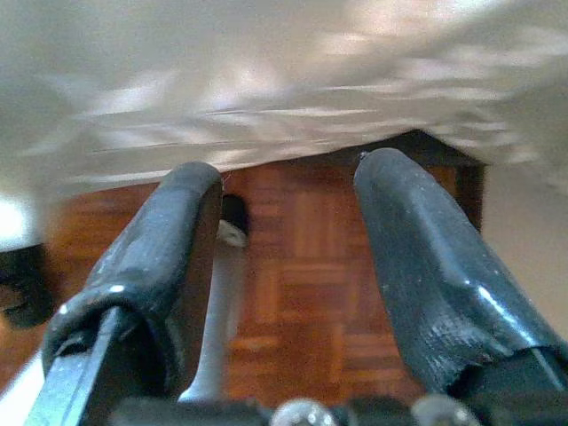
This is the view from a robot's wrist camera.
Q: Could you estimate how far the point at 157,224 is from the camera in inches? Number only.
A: 2.5
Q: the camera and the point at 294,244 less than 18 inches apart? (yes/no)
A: no
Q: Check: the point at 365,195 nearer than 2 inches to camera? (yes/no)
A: no
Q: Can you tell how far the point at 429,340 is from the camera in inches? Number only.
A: 2.4
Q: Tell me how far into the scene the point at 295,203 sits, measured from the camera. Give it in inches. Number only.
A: 28.7
